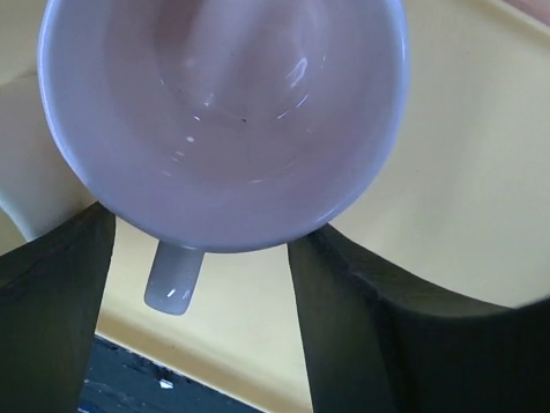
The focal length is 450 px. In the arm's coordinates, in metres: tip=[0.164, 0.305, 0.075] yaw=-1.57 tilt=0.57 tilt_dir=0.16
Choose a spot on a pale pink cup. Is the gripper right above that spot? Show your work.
Pale pink cup: at (220, 159)
Spot straight below the gripper: (217, 159)
Gap right in the image ~ 0.007 m
Gap up in the image ~ 0.018 m
Image right, in the arm's axes = (cos(yaw), sin(yaw)) = (cos(-1.57), sin(-1.57)) = (0.001, -1.000)
Image up, in the arm's axes = (-sin(yaw), cos(yaw)) = (1.000, 0.001)
Move = gap right * image right + gap up * image up = 0.007 * (0.001, -1.000) + 0.018 * (1.000, 0.001) = (0.018, -0.007) m
Goal = tip + move = (0.164, 0.305) + (0.018, -0.007) = (0.182, 0.298) m
Length of the move = sqrt(0.018**2 + (-0.007)**2) = 0.019 m
Lined up (within 0.02 m)? 0.019 < 0.02, so yes
